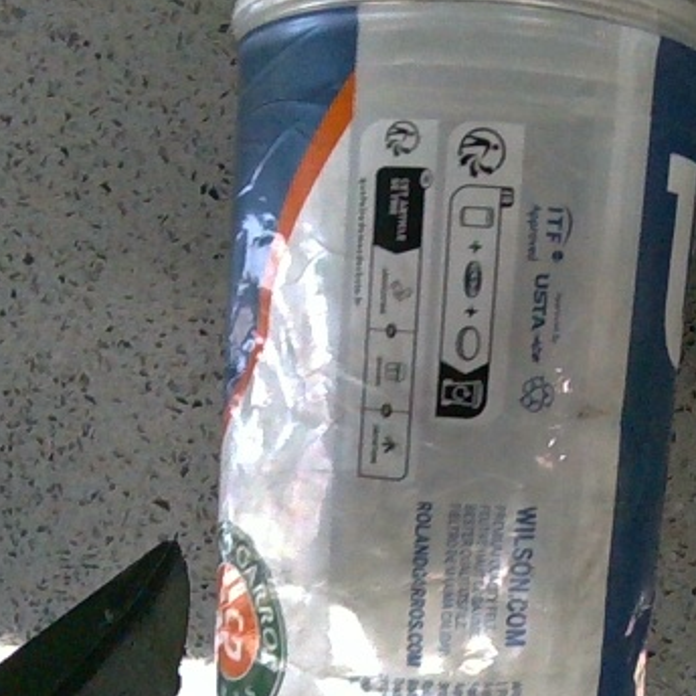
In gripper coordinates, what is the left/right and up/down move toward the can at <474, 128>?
left 0.4 centimetres, up 5.0 centimetres

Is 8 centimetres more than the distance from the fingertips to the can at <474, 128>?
yes

